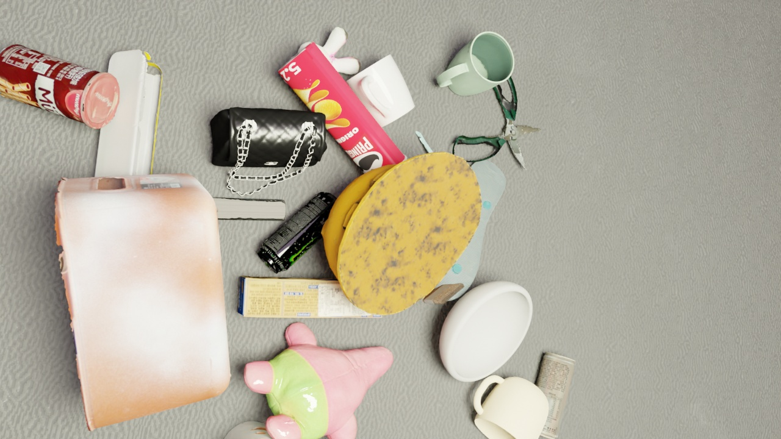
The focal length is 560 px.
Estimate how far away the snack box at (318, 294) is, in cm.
81.4
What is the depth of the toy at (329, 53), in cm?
86.1
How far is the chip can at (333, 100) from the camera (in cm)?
83.4
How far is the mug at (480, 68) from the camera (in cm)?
92.3
